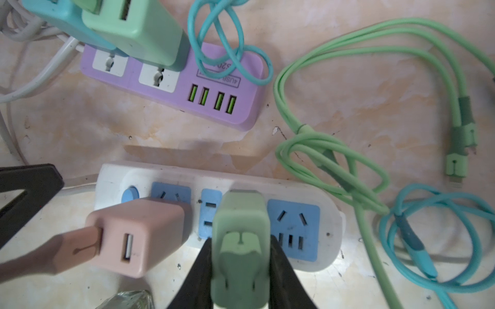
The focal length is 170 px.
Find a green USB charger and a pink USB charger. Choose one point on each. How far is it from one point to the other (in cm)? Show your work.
Green USB charger: at (241, 219), depth ≈ 7.7 cm
Pink USB charger: at (139, 235), depth ≈ 8.5 cm
Difference across the image ≈ 5.1 cm
Depth difference = 8.5 - 7.7 = 0.8 cm
Distance = sqrt(difference across the image^2 + depth difference^2) = sqrt(5.1^2 + 0.8^2) = 5.2 cm
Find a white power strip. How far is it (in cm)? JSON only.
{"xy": [329, 230], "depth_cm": 11.0}
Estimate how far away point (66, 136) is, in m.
0.19
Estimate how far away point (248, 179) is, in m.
0.12
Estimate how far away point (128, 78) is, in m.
0.14
